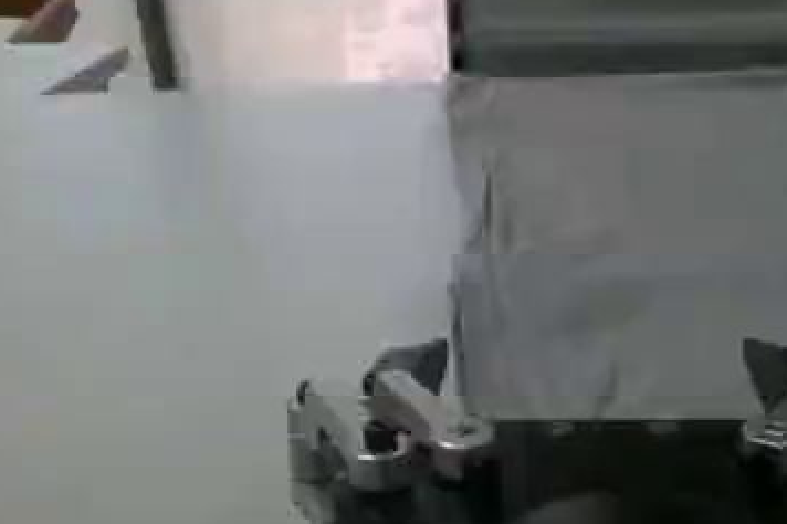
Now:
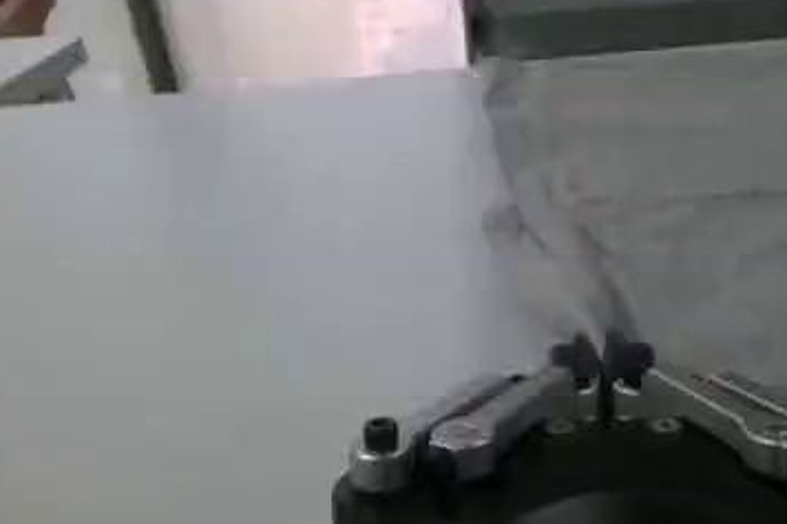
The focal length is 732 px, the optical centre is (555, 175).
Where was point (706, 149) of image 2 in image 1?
[611, 142]
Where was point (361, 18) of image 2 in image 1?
[355, 46]
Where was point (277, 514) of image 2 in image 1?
[307, 309]
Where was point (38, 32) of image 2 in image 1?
[63, 39]
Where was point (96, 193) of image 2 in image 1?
[163, 150]
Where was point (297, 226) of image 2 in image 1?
[313, 175]
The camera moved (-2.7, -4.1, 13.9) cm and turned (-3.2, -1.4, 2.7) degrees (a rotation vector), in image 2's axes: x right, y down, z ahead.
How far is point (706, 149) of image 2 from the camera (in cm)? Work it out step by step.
Match in image 1: (611, 142)
Lens distortion: small
With the camera's turn undone = (611, 142) rotated by (3.2, 1.4, -2.7) degrees = (627, 98)
Disparity in x = 627 - 706 = -79 px
Pixels from centre = 627 - 555 = 72 px
Depth = (focal length × move right - pixels from centre × move ahead) / disparity = (732 × (-2.7) - 72 × 13.9) / (-79) = (-1976.4 - 1000.8) / (-79) = -2977.2 / (-79) = 37.7 cm
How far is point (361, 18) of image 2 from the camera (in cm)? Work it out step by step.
Match in image 1: (355, 46)
Lens distortion: small
With the camera's turn undone = (355, 46) rotated by (3.2, 1.4, -2.7) degrees = (365, 14)
Disparity in x = 365 - 361 = 4 px, too small to triangulate
Depth ≈ 158.7 cm
